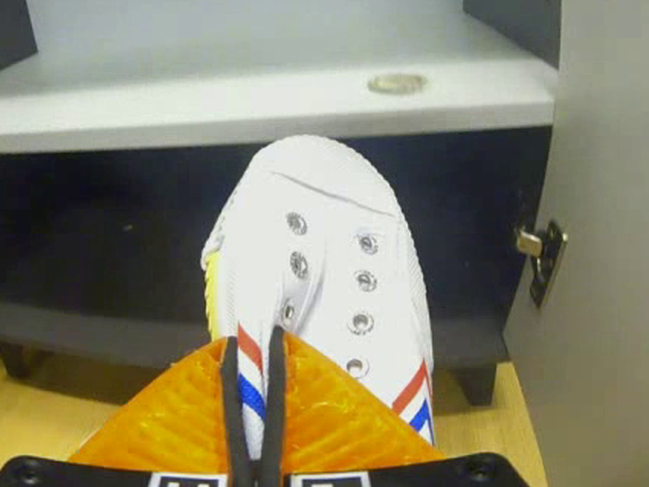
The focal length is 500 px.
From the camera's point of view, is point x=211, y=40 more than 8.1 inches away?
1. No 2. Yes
2. Yes
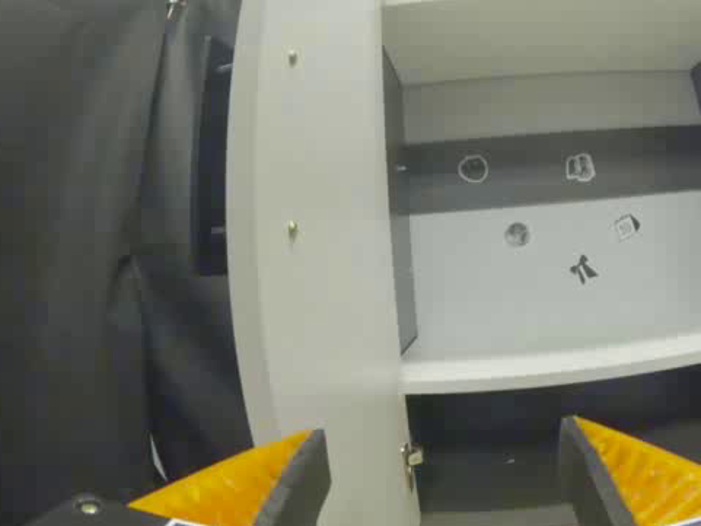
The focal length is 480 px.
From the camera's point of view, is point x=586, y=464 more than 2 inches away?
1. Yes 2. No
1. Yes
